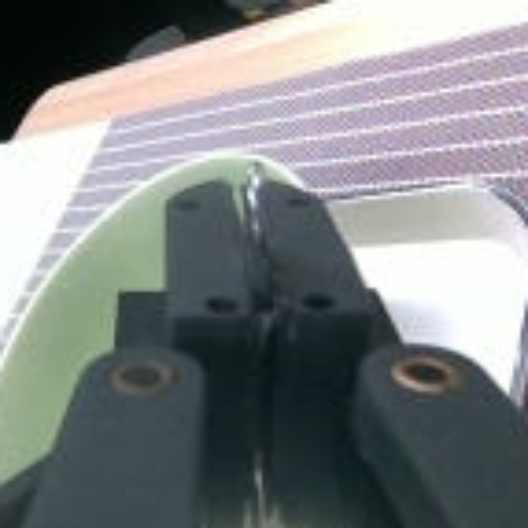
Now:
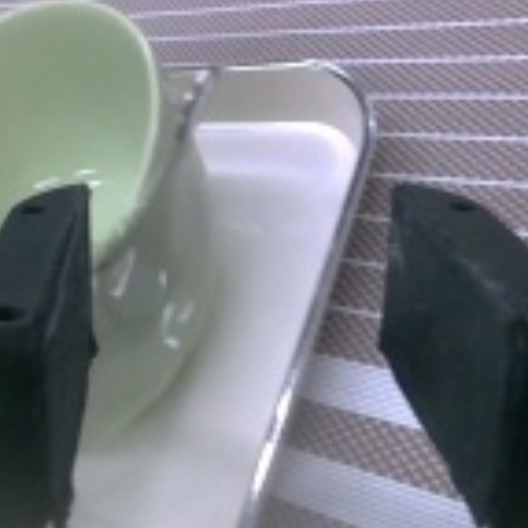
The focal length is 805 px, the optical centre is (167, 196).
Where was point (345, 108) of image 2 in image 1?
[509, 225]
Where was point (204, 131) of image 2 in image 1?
[370, 252]
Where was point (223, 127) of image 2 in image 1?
[389, 248]
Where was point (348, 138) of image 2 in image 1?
[518, 253]
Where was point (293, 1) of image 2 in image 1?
[443, 116]
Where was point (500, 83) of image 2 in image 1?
out of view
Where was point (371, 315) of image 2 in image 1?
out of view
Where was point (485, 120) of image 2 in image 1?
out of view
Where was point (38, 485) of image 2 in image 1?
on the gripper
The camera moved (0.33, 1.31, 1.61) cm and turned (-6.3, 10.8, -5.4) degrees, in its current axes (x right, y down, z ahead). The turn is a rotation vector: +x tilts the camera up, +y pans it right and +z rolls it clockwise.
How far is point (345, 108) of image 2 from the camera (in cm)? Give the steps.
In image 1: (509, 225)
Lens distortion: small
Corrected for the turn = (509, 225) rotated by (6.3, -10.8, 5.4) degrees = (342, 160)
Shift in y = 160 - 108 = 52 px
Pixels from centre = 160 - 196 = -36 px
Depth = (focal length × move down - pixels from centre × move ahead) / shift = (805 × 1.31 - (-36) × 1.61) / 52 = (1054.55 - (-57.96)) / 52 = 1112.51 / 52 = 21.4 cm
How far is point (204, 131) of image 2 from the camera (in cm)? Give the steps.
In image 1: (370, 252)
Lens distortion: small
Corrected for the turn = (370, 252) rotated by (6.3, -10.8, 5.4) degrees = (212, 174)
Shift in y = 174 - 131 = 43 px
Pixels from centre = 174 - 196 = -22 px
Depth = (focal length × move down - pixels from centre × move ahead) / shift = (805 × 1.31 - (-22) × 1.61) / 43 = (1054.55 - (-35.42)) / 43 = 1089.97 / 43 = 25.3 cm
